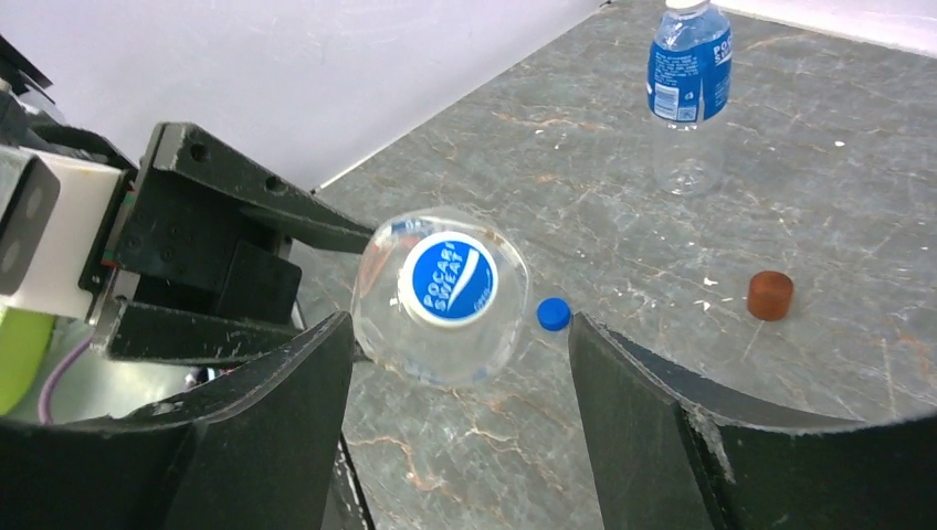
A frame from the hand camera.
Question: Claim one: the blue-and-white cap @ x=446, y=286 sits left of the bottle @ x=691, y=49. Claim two: the blue-and-white cap @ x=446, y=286 sits right of the bottle @ x=691, y=49. Which claim is true, the second claim or the first claim? Return JSON.
Answer: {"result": "the first claim"}

Question: If this image loads line by line from the bottom up, which of the blue cap @ x=555, y=314 or the bottle @ x=691, y=49 appears on screen first? Return JSON.
Answer: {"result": "the blue cap"}

Question: Is less or more of the bottle @ x=691, y=49 found on the photo's right half than on its left half? Return JSON.
Answer: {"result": "more"}

Question: If y grows downward from the top of the photo, does the bottle @ x=691, y=49 have a smaller y than the blue cap @ x=555, y=314? Return JSON.
Answer: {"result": "yes"}

